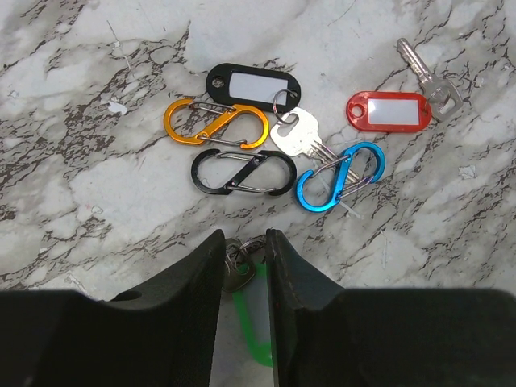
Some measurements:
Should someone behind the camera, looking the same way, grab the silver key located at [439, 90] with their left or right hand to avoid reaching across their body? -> right
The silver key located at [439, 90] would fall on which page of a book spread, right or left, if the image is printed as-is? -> right
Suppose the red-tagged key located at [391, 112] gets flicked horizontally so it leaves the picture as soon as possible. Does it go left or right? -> right
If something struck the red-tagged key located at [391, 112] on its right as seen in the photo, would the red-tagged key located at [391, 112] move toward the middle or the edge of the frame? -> the middle
